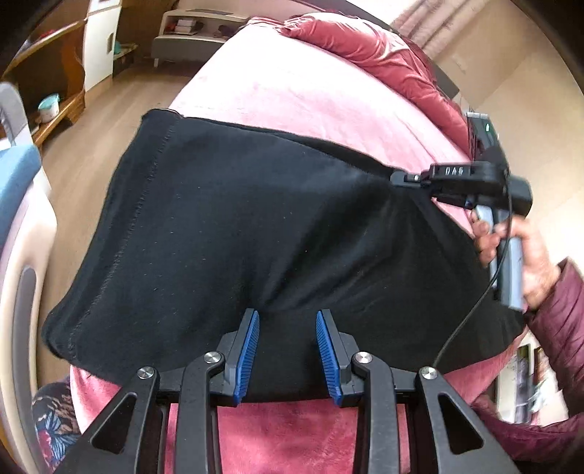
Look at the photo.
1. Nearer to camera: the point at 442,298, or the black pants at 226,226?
I'd say the black pants at 226,226.
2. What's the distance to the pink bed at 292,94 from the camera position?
282 mm.
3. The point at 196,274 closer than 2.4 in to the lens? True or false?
False.
